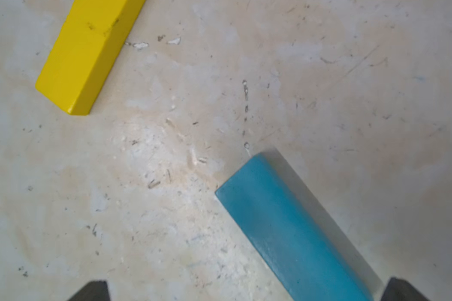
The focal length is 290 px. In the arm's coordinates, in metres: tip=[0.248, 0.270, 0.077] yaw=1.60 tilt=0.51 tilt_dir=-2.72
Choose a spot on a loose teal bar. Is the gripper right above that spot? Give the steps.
Loose teal bar: pixel (294, 246)
Where the gripper would land: (271, 234)
Offset right in the picture ≈ 0.012 m
Offset up in the picture ≈ -0.004 m
Picture right, in the arm's axes = (cos(yaw), sin(yaw)) = (cos(1.60), sin(1.60)) = (-0.029, 1.000)
Picture up, in the arm's axes = (-sin(yaw), cos(yaw)) = (-1.000, -0.029)
Move = offset right × picture right + offset up × picture up = 0.012 × (-0.029, 1.000) + (-0.004) × (-1.000, -0.029) = (0.004, 0.012) m
Target = tip + move = (0.248, 0.270) + (0.004, 0.012) = (0.252, 0.282) m
Distance to move = √(0.004² + 0.012²) = 0.013 m
Lined up (within 0.02 m)? 0.013 < 0.02, so yes
